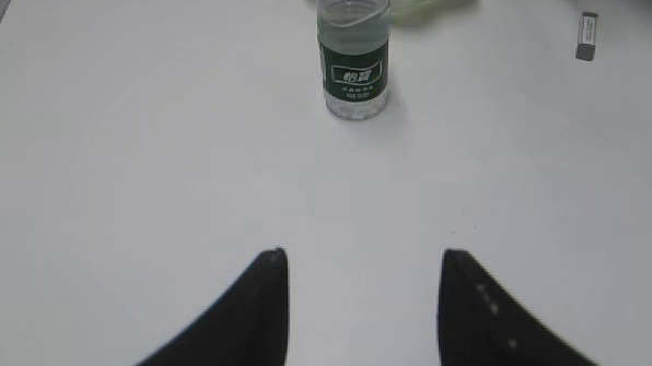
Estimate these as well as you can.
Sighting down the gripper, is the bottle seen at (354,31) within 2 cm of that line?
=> Yes
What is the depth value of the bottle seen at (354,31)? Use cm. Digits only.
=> 41.1
